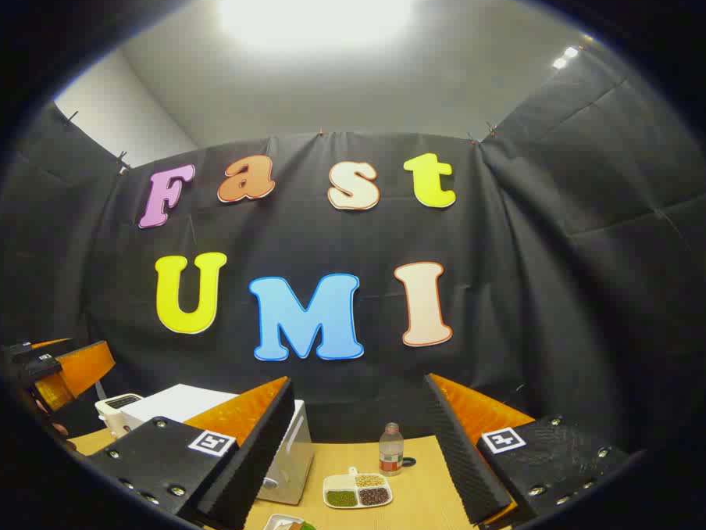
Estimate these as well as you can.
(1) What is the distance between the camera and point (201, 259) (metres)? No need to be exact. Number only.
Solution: 0.77
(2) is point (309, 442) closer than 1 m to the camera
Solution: yes
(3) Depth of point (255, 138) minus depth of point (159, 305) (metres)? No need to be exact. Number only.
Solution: 0.22
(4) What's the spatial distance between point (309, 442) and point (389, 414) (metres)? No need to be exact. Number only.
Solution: 0.29
